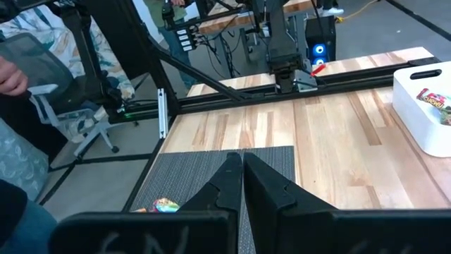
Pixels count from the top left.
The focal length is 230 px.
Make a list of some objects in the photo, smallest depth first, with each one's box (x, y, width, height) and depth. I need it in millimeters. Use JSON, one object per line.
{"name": "white plastic bin", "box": [393, 61, 58, 96], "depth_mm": 404}
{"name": "colorful candy wrapper", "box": [416, 88, 35, 38], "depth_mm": 441}
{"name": "colorful candy wrapper", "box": [134, 198, 46, 14], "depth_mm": 446}
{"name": "gray woven mat", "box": [132, 146, 163, 108], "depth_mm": 547}
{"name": "office chair", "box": [0, 33, 119, 124], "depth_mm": 1898}

